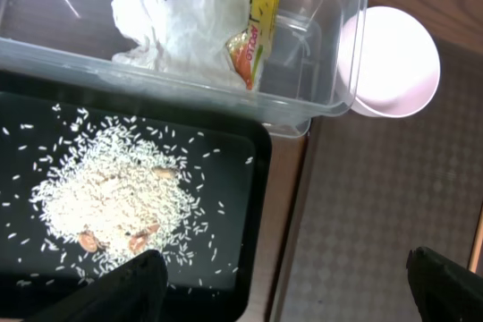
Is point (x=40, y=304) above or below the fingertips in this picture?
Below

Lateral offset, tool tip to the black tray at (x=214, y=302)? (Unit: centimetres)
7 centimetres left

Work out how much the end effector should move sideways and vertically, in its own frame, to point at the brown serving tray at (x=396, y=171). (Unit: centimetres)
13 centimetres right, then 9 centimetres down

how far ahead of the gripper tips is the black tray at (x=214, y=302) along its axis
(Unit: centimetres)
12 centimetres

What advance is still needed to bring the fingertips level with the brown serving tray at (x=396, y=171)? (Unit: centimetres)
24 centimetres

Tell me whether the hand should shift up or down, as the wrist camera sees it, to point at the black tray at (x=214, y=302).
Down

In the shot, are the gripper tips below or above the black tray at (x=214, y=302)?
Above

